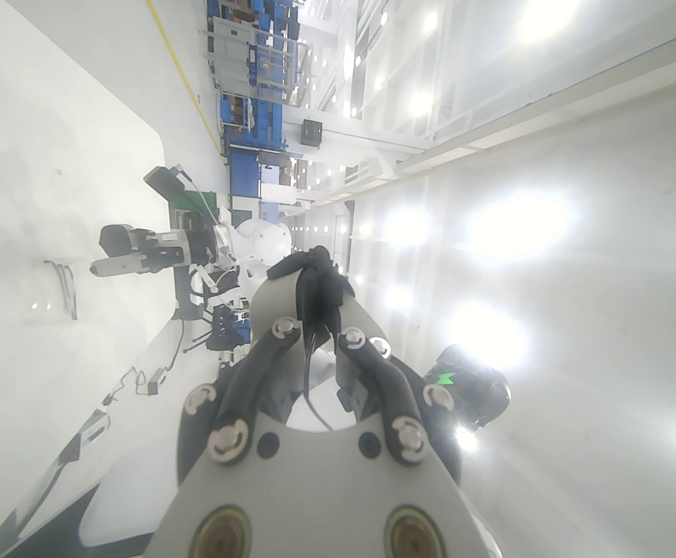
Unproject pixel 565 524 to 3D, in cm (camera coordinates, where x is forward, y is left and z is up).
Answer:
(484.8, -495.0, -509.2)

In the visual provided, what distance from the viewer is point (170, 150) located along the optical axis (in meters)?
2.87

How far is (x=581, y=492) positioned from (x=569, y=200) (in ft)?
19.39

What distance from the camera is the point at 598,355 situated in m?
4.59

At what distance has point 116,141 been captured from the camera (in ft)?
1.64

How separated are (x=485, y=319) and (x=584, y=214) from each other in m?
2.95

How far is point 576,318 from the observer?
4.83 m

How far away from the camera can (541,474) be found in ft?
17.06

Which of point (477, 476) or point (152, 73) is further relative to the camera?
point (477, 476)

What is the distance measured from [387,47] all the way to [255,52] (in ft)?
16.63

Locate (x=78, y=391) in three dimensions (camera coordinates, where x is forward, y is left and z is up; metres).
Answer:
(0.404, 0.422, -0.196)

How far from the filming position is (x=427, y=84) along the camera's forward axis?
695.4cm

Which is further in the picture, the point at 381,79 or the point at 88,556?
the point at 381,79

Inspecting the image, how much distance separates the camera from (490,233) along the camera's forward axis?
6.09 metres

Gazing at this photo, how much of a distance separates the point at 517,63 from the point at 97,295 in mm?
7871

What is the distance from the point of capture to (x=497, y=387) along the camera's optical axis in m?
0.58

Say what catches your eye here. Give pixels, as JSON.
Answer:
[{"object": "black zip tie", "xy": [316, 289]}, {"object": "loose ties", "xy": [65, 289]}]

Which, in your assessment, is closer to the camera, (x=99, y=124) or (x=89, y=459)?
(x=99, y=124)
